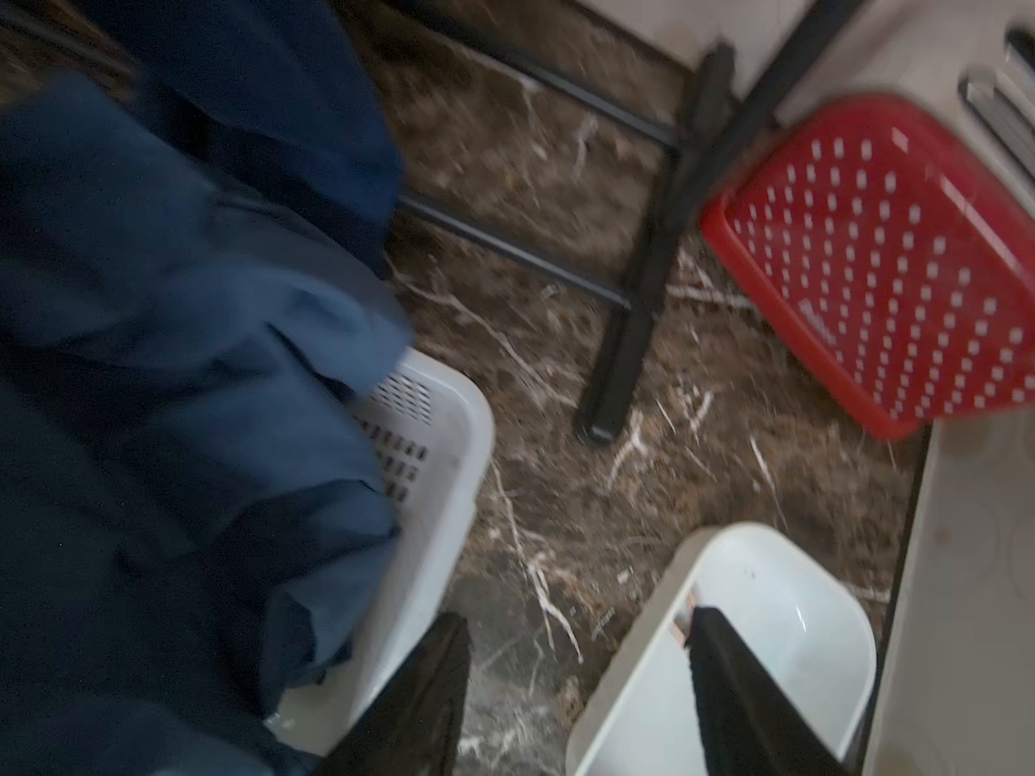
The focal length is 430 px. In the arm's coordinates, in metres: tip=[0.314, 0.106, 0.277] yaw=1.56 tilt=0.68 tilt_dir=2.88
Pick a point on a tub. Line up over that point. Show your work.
Tub: pixel (786, 605)
Spot straight below the gripper: (515, 518)
Error right in the picture ~ 0.239 m
Error up in the picture ~ -0.070 m
Picture right, in the arm's axes = (cos(yaw), sin(yaw)) = (cos(1.56), sin(1.56)) = (0.011, 1.000)
Picture up, in the arm's axes = (-sin(yaw), cos(yaw)) = (-1.000, 0.011)
Move = error right * picture right + error up * picture up = 0.239 * (0.011, 1.000) + (-0.070) * (-1.000, 0.011) = (0.073, 0.238) m
Goal = tip + move = (0.314, 0.106) + (0.073, 0.238) = (0.387, 0.344) m
Distance to move = sqrt(0.073**2 + 0.238**2) = 0.249 m
Lined up before the move (within 0.02 m)? 0.249 >= 0.02, so no
